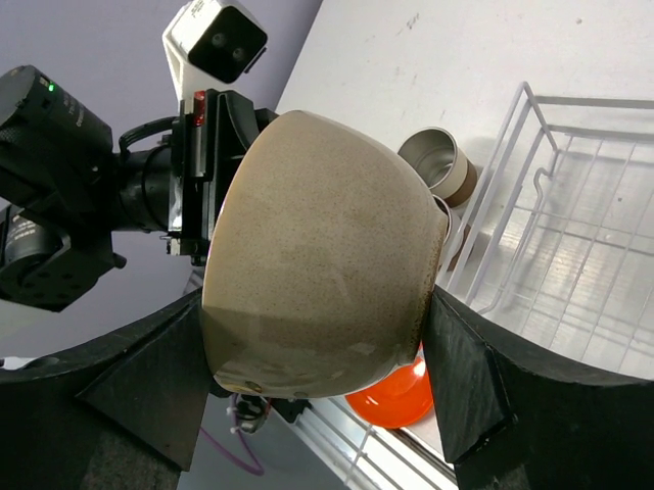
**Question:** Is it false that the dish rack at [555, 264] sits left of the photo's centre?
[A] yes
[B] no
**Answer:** A

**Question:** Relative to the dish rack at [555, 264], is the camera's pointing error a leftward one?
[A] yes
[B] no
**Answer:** A

